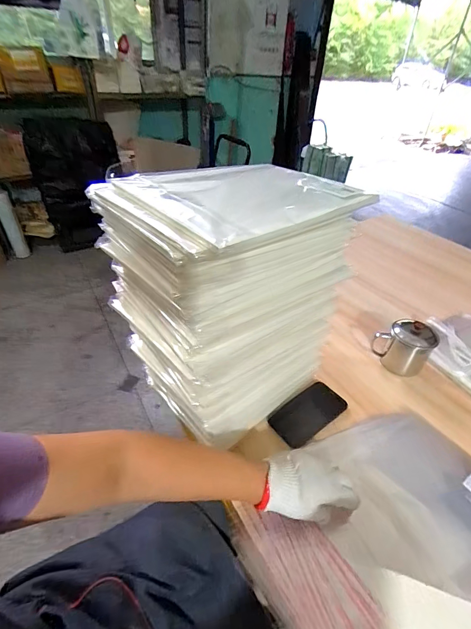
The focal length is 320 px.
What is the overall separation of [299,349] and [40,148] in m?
2.405

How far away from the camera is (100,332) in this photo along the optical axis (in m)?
1.949

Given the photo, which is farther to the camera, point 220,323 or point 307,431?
point 307,431

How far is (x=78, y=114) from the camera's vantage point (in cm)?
209.3

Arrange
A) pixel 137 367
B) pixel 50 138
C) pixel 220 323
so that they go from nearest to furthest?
1. pixel 220 323
2. pixel 137 367
3. pixel 50 138

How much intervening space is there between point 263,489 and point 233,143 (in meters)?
2.319

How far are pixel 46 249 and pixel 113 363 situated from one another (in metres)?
1.339

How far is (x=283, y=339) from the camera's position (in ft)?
1.526

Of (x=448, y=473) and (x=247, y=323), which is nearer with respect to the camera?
(x=247, y=323)

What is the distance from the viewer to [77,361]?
1781 millimetres

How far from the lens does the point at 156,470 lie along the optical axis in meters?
0.381

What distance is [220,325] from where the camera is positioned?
13.78 inches

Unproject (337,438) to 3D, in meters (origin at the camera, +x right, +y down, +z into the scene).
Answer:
(0.180, 0.218, 0.573)

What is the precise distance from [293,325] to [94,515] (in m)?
0.620

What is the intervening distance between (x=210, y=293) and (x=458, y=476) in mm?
517

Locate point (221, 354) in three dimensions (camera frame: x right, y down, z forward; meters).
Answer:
(-0.017, 0.048, 0.386)

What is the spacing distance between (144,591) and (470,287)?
1.063 m

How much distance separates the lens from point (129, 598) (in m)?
0.443

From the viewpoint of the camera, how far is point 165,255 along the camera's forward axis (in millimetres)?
290

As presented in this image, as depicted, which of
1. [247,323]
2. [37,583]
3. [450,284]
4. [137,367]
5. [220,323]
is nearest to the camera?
[220,323]

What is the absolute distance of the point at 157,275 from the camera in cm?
34.0

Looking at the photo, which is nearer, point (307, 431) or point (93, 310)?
point (307, 431)

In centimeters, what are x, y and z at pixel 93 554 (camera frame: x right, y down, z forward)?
(-21.0, 35.5, 48.1)
